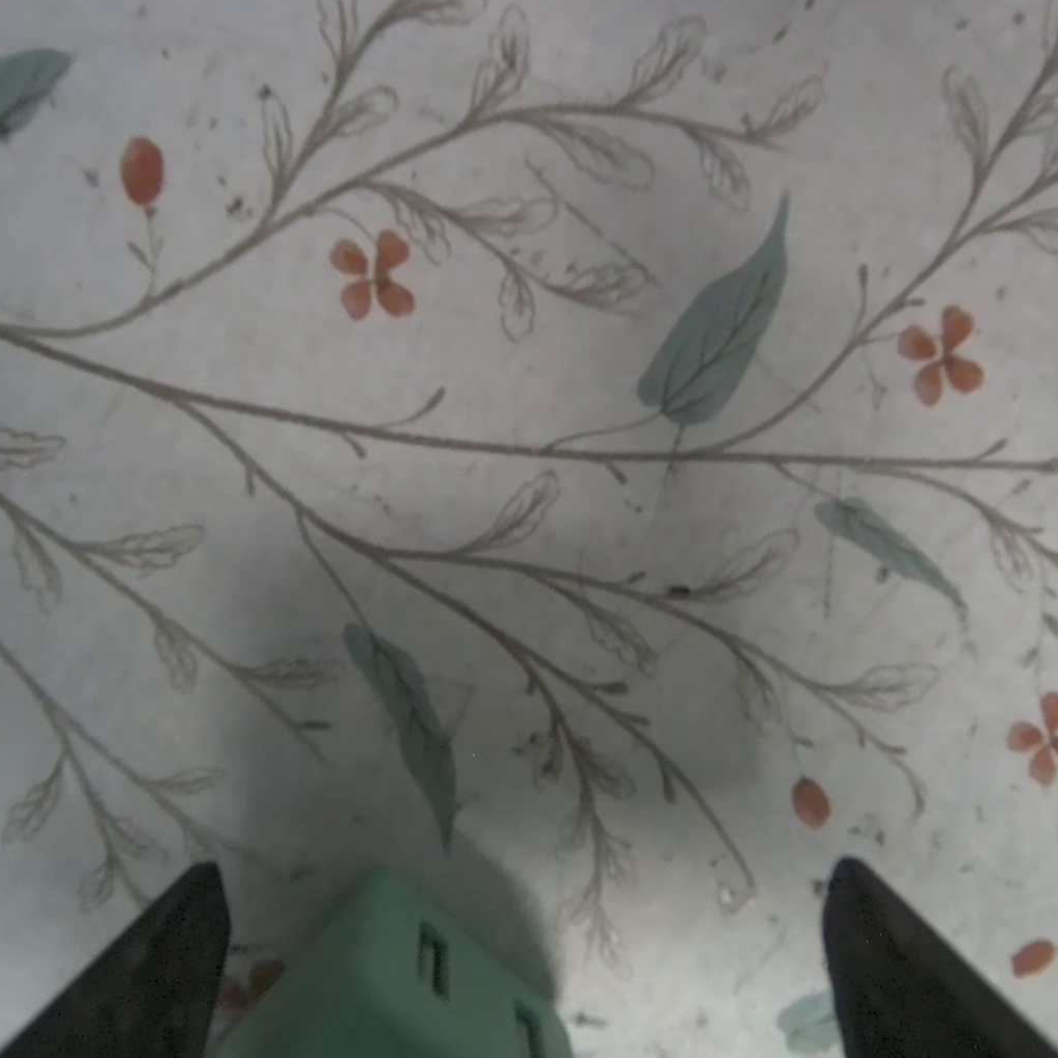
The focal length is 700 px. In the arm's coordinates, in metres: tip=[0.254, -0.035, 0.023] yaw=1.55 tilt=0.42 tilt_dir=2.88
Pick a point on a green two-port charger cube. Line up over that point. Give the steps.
Green two-port charger cube: pixel (394, 1033)
Spot straight below the gripper: (508, 850)
Gap right in the picture ≈ -0.016 m
Gap up in the picture ≈ -0.006 m
Picture right, in the arm's axes = (cos(yaw), sin(yaw)) = (cos(1.55), sin(1.55)) = (0.021, 1.000)
Picture up, in the arm's axes = (-sin(yaw), cos(yaw)) = (-1.000, 0.021)
Move = gap right × picture right + gap up × picture up = -0.016 × (0.021, 1.000) + (-0.006) × (-1.000, 0.021) = (0.006, -0.016) m
New position = tip + move = (0.254, -0.035) + (0.006, -0.016) = (0.260, -0.051) m
Distance to move = √(0.006² + (-0.016)²) = 0.017 m
Lined up before the move (within 0.02 m)? 0.017 < 0.02, so yes
